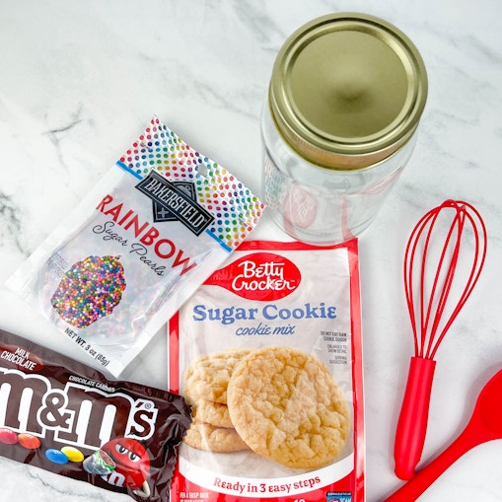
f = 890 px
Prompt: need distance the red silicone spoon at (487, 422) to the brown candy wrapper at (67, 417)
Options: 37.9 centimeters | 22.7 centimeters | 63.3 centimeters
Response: 22.7 centimeters

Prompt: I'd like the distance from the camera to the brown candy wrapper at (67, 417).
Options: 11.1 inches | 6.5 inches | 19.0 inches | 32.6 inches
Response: 19.0 inches

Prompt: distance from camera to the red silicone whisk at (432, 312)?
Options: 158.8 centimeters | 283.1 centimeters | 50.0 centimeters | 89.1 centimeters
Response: 50.0 centimeters

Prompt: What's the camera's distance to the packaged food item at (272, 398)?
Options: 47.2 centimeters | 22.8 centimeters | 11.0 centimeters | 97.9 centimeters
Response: 47.2 centimeters

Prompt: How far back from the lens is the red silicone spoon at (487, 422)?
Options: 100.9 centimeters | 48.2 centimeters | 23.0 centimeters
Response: 48.2 centimeters

